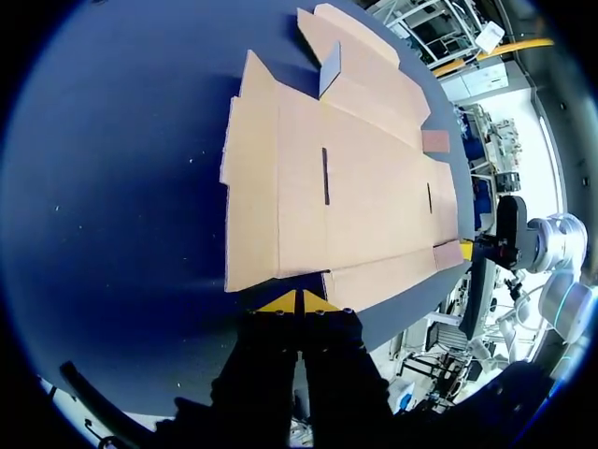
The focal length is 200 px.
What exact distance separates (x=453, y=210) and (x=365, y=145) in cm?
22.0

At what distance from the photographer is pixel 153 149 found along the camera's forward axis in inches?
3.30

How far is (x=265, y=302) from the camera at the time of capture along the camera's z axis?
0.11m

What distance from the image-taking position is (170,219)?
89 mm

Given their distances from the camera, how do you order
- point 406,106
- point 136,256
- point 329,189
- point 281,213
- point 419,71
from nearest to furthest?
point 136,256 → point 281,213 → point 329,189 → point 406,106 → point 419,71

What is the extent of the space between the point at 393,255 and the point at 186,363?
7.74 inches

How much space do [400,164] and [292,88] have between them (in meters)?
0.14

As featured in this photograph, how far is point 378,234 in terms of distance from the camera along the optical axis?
16.6 cm

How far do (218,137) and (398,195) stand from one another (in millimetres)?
176

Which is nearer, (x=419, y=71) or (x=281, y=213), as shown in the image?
(x=281, y=213)

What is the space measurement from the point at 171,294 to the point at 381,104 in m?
0.27

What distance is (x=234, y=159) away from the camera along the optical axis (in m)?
0.08

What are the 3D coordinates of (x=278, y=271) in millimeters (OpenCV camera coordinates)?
(-13, 31, 114)

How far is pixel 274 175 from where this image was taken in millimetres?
116

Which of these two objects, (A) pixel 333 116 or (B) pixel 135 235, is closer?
(B) pixel 135 235

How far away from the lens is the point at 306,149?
0.434 ft

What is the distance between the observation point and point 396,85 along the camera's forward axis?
8.94 inches

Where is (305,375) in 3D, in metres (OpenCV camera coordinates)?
(0.004, 0.127, 0.123)

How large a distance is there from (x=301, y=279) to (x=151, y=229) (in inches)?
3.80

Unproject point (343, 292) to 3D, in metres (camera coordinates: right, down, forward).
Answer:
(0.032, 0.055, 0.140)

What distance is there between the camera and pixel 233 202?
78 mm

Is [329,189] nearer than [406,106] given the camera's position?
Yes

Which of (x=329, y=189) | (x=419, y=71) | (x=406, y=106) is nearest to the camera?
(x=329, y=189)
